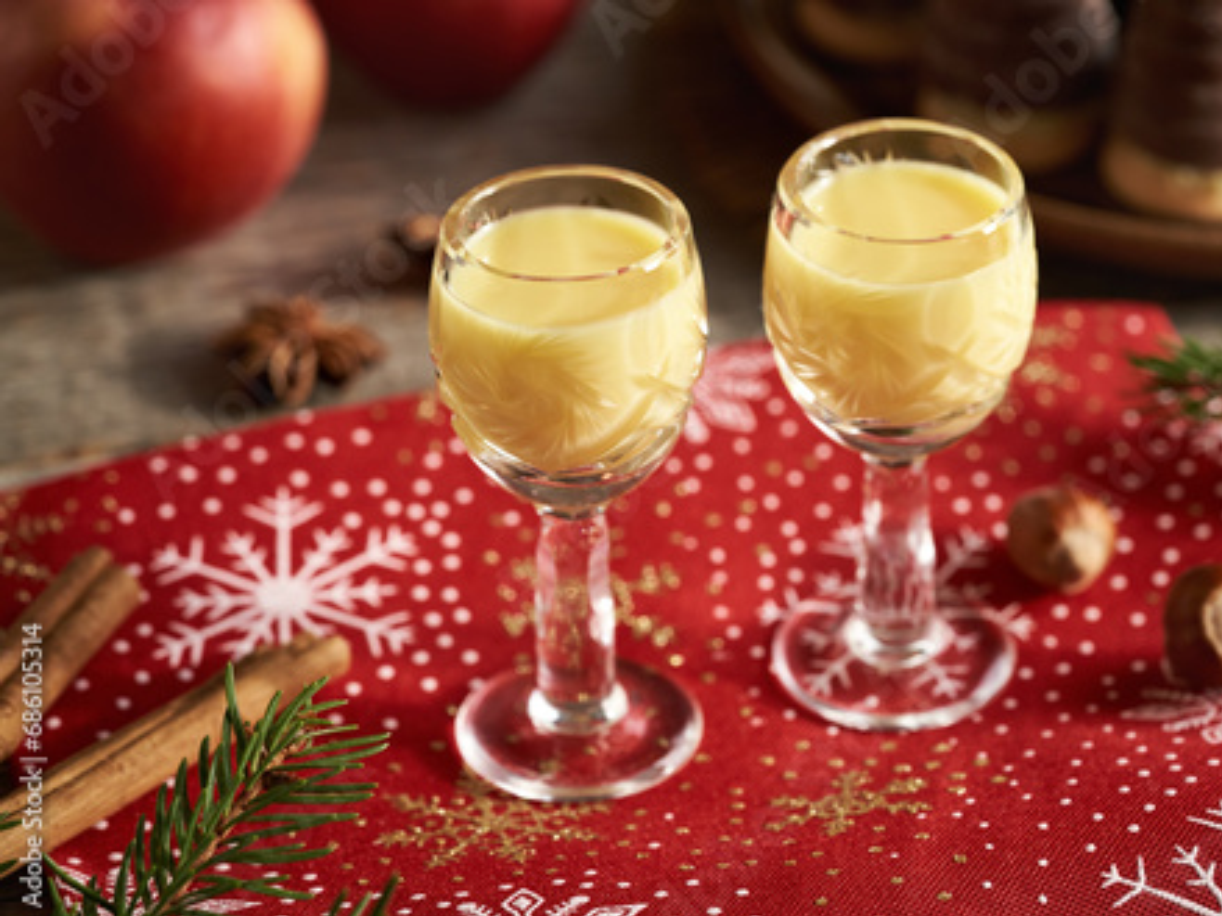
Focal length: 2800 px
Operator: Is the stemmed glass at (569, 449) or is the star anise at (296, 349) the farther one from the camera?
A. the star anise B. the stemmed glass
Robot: A.
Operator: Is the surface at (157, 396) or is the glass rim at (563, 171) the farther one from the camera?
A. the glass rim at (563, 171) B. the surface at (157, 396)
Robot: B.
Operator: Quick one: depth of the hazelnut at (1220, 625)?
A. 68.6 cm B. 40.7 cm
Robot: B.
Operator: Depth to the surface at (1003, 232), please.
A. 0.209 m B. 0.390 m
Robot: B.
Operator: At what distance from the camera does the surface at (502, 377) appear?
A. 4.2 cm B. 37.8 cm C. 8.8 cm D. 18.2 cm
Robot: B.
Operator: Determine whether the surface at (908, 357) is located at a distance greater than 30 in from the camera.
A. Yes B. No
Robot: B.
